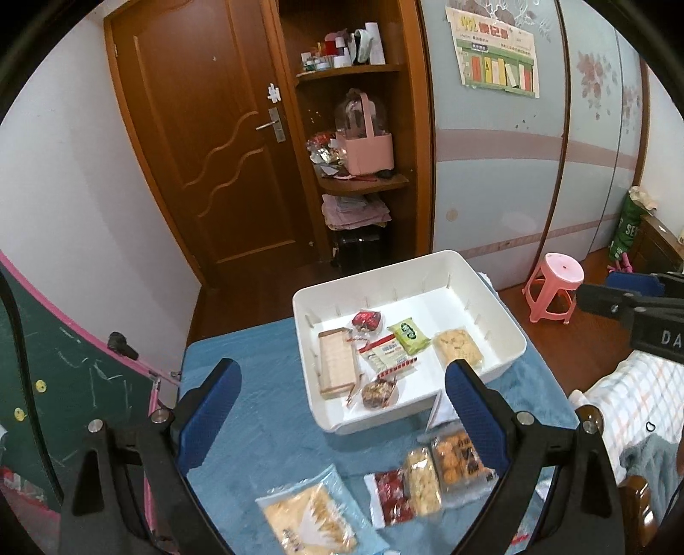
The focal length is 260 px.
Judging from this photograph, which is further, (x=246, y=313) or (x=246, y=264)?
(x=246, y=264)

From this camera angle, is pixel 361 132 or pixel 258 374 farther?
pixel 361 132

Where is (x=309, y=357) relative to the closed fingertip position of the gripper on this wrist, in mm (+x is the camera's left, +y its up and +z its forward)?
(48, -72, 277)

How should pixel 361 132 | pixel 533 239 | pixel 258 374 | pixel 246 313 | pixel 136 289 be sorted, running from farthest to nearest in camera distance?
1. pixel 246 313
2. pixel 533 239
3. pixel 136 289
4. pixel 361 132
5. pixel 258 374

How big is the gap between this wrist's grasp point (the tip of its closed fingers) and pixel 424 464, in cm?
23.3

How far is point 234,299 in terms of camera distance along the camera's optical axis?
159.3cm

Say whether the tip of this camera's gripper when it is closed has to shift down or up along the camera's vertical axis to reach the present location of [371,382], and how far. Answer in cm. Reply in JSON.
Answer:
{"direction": "down", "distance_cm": 10.6}

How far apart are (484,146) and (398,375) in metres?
0.84

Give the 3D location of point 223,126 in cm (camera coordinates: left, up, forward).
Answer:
(59.3, 83.6, 105.7)

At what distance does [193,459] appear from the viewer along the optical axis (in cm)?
6.0

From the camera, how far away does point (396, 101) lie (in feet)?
2.25

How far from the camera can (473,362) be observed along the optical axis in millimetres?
366

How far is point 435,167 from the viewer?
777mm

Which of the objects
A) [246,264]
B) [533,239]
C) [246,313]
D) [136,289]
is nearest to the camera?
[136,289]

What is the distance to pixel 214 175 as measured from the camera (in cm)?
122.6

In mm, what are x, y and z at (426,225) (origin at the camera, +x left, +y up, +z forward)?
(-318, 236, 914)

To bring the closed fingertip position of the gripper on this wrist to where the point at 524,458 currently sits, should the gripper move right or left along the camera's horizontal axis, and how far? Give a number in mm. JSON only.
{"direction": "right", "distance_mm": 50}

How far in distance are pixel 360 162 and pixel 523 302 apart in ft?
3.85

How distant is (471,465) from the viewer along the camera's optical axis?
9.80 inches

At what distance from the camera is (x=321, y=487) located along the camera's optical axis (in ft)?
0.90

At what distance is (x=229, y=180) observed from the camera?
126.6cm

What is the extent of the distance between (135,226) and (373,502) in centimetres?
142.7

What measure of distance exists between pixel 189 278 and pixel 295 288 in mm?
710

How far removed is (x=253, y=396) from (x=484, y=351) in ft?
1.34

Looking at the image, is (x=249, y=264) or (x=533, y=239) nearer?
(x=533, y=239)

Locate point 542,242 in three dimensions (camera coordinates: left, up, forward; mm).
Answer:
(-1119, 263, 1124)

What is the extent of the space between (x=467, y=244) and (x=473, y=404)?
1113 mm
